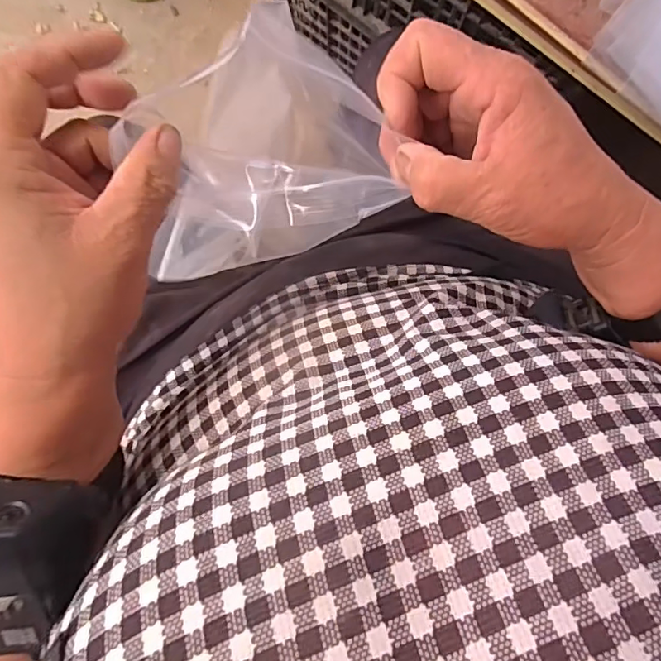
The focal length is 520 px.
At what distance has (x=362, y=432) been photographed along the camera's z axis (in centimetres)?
20.1

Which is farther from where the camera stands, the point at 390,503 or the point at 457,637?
the point at 390,503

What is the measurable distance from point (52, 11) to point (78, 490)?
1.101 metres

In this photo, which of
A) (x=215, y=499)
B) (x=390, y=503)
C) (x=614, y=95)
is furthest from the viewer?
(x=614, y=95)

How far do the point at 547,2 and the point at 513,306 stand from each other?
34.0 centimetres

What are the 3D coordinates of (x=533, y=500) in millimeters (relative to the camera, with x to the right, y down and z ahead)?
(68, 56, 164)

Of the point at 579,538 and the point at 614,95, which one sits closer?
the point at 579,538

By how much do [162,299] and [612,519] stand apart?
14.69 inches

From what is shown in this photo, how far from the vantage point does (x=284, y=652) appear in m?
0.162

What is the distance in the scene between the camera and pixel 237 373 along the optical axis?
28.6cm

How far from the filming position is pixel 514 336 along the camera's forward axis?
22.3 centimetres

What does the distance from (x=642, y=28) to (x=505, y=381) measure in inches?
17.50

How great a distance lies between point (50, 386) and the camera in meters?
0.232

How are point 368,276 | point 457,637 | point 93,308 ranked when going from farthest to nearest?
point 368,276 > point 93,308 > point 457,637

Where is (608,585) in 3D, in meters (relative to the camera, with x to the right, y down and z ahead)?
(0.082, 0.074, 0.142)

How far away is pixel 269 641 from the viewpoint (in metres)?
0.165

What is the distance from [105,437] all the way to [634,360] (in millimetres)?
247

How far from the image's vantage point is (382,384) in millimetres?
224

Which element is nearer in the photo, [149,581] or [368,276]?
[149,581]

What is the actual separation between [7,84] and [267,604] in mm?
208

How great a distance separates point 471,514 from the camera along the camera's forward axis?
167mm

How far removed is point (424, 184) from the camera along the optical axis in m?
0.211

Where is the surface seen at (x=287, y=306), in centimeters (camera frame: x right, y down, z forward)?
(-2.3, -1.6, 33.8)
